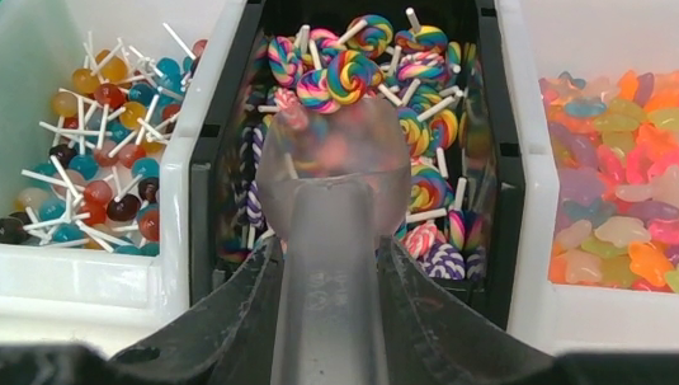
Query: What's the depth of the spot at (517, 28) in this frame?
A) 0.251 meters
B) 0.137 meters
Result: A) 0.251 meters
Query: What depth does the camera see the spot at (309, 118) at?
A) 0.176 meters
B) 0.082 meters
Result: A) 0.176 meters
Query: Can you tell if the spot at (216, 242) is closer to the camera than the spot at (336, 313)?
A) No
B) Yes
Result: A) No
